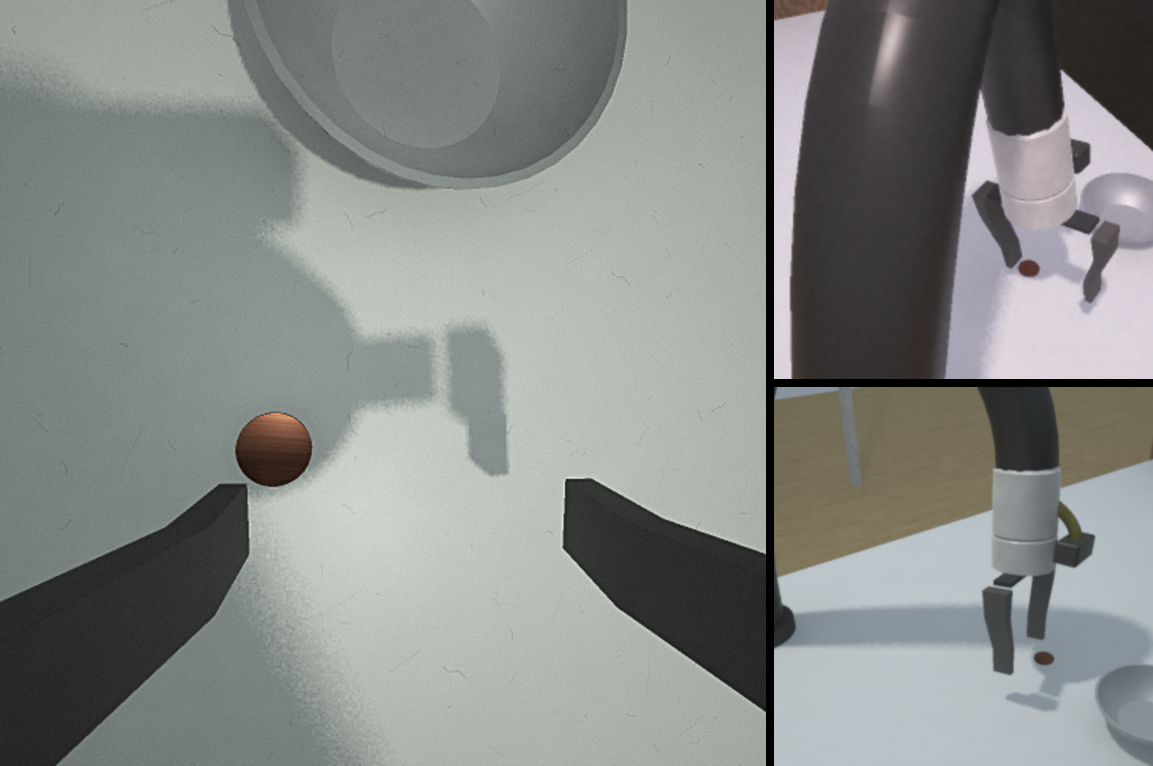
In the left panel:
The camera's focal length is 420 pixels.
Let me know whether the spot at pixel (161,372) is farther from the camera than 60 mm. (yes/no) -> yes
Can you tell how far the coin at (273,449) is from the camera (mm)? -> roughly 139 mm
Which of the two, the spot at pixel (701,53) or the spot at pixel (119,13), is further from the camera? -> the spot at pixel (701,53)
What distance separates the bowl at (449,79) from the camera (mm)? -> roughly 149 mm
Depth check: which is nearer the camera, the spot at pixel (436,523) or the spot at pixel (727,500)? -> the spot at pixel (436,523)
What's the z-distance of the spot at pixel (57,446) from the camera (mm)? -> roughly 128 mm
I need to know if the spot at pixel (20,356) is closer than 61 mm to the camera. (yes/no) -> no
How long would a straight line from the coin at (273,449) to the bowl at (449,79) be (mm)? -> roughly 142 mm
